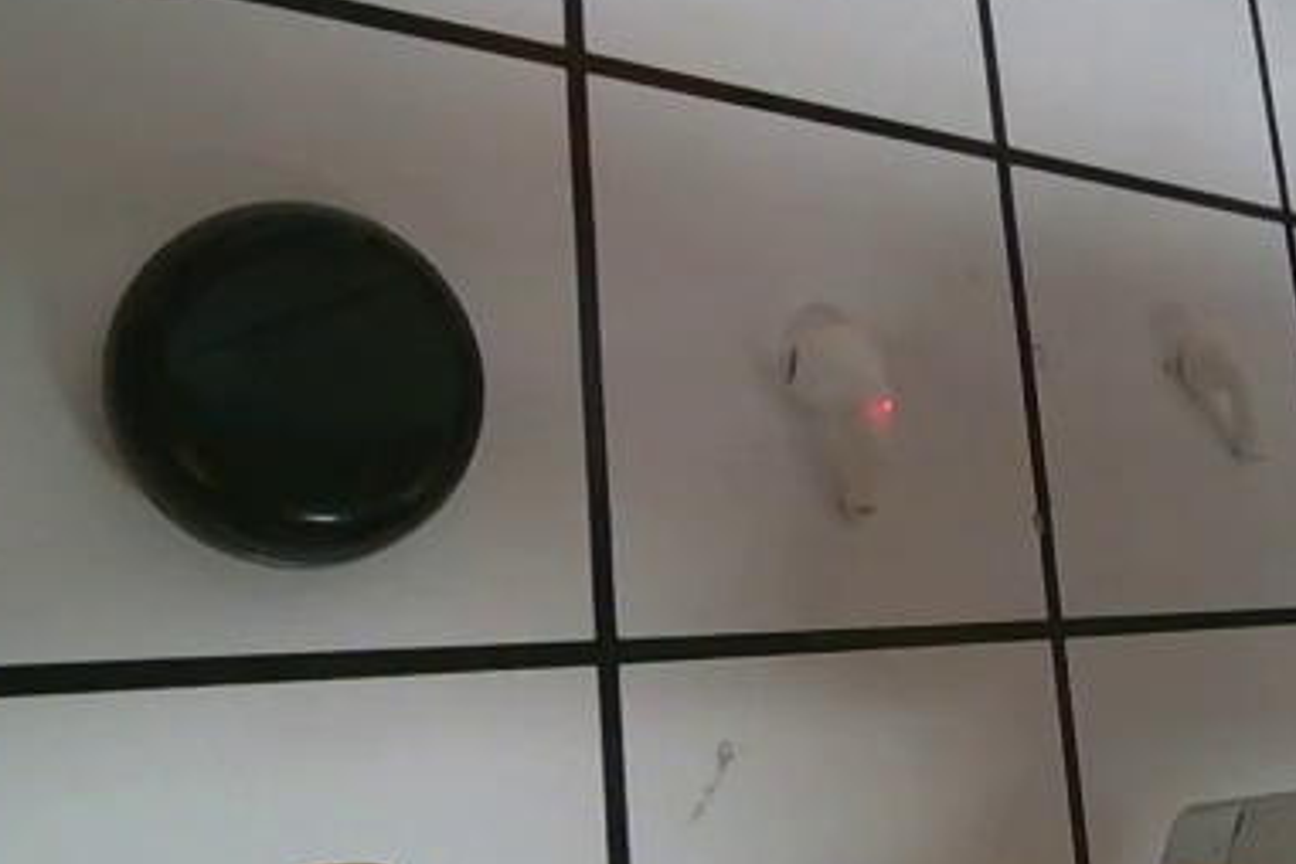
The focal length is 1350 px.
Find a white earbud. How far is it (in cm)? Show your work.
Location: (831, 362)
Endpoints: (806, 306), (880, 474)
Apparent size = sqrt((880 - 806)**2 + (474 - 306)**2) = 184 px
True size ~ 3.4 cm
Depth = focal length * true size / apparent size = 1350 * 3.4 / 184 = 24.9 cm
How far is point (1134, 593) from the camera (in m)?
0.281
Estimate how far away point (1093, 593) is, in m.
0.274
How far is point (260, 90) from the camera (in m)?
0.197
